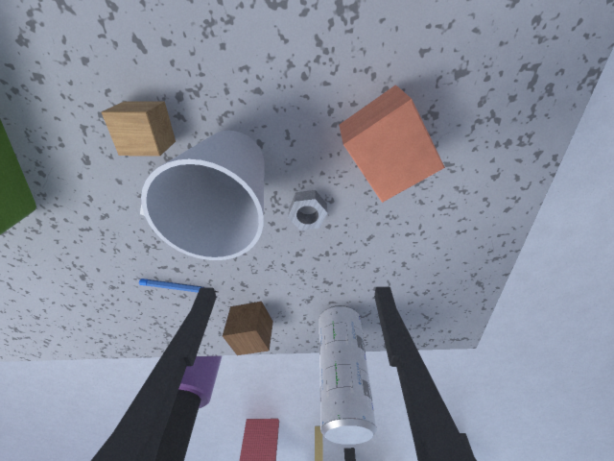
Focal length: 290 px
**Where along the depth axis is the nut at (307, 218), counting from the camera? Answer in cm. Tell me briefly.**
About 28.3 cm from the camera.

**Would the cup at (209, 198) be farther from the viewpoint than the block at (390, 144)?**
Yes.

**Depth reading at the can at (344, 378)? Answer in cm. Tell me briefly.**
Estimated at 29.1 cm.

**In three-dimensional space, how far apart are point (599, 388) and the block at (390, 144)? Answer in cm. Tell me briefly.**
Roughly 241.3 cm in a straight line.

